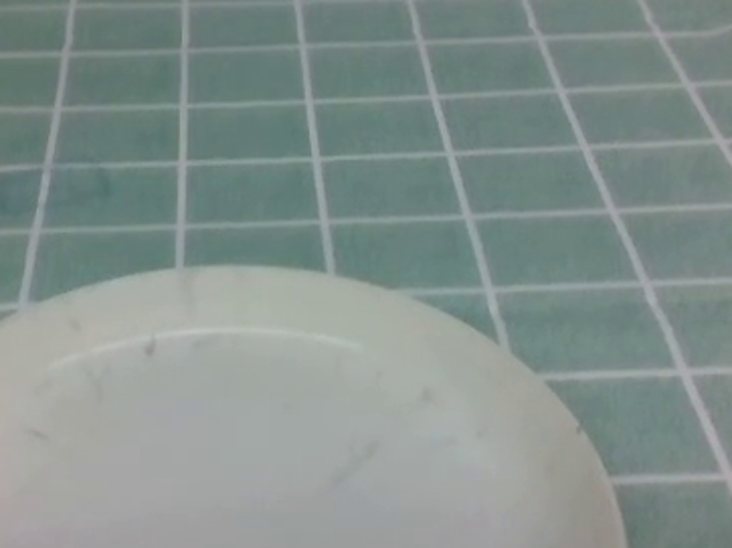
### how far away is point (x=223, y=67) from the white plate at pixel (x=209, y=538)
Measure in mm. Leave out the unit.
261

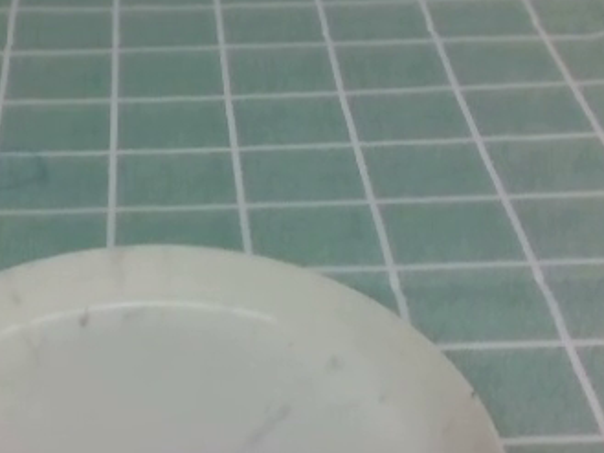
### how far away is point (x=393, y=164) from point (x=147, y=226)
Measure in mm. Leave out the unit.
109

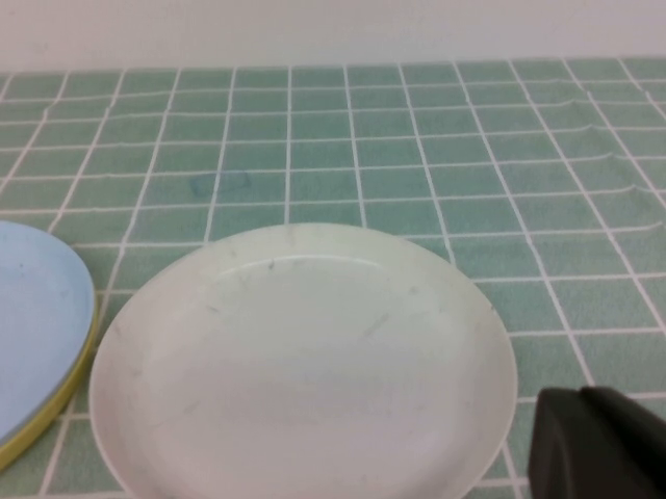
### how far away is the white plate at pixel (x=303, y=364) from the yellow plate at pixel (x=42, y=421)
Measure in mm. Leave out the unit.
121

